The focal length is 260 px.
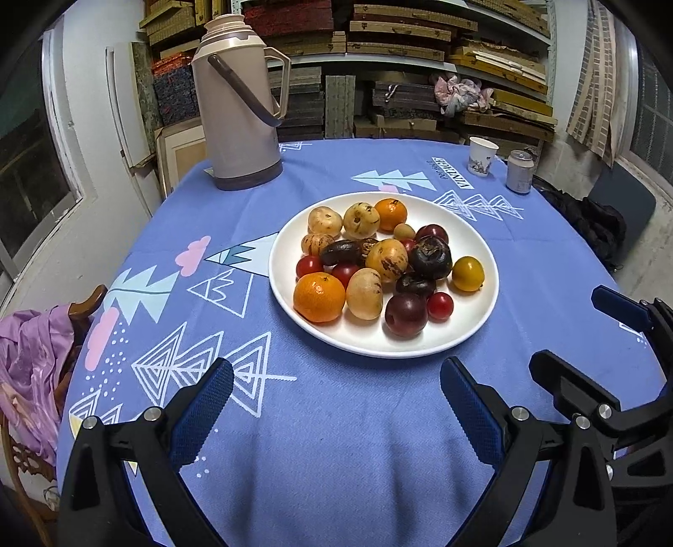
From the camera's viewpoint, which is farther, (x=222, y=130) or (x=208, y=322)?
(x=222, y=130)

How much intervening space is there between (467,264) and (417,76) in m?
1.460

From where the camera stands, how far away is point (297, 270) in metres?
0.269

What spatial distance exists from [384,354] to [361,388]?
42 millimetres

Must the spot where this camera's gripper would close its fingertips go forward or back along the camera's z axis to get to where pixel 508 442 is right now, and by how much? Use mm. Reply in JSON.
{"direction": "back", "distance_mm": 75}

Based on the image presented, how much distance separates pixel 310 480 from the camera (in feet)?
0.514

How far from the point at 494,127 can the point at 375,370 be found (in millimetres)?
1565

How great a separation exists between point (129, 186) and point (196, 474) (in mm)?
1551

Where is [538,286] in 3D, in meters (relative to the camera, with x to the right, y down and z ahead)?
(0.279, 0.000, 0.280)

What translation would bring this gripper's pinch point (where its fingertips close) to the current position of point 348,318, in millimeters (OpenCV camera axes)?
(11, -4, 121)

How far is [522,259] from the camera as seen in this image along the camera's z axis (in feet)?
1.033

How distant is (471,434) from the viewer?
0.246 ft

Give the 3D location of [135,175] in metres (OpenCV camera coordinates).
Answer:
(-1.173, -0.643, 1.056)

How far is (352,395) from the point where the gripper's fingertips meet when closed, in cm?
9.6

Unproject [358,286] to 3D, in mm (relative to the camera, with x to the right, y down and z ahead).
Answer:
(18, 0, 223)

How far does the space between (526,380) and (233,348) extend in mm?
299

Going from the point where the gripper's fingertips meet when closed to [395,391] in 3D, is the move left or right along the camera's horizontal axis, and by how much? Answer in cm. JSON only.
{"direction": "right", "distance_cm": 5.0}

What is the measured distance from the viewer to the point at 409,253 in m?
0.252

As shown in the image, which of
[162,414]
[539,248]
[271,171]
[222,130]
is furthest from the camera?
[271,171]

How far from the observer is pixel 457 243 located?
313 millimetres

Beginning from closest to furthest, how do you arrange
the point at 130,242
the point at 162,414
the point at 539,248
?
the point at 162,414
the point at 539,248
the point at 130,242

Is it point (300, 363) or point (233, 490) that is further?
point (300, 363)

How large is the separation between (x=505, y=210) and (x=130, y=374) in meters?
0.638

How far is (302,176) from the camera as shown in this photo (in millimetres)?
493

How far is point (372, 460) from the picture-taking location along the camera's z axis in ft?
0.548

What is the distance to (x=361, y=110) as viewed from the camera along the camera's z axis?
60.40 inches
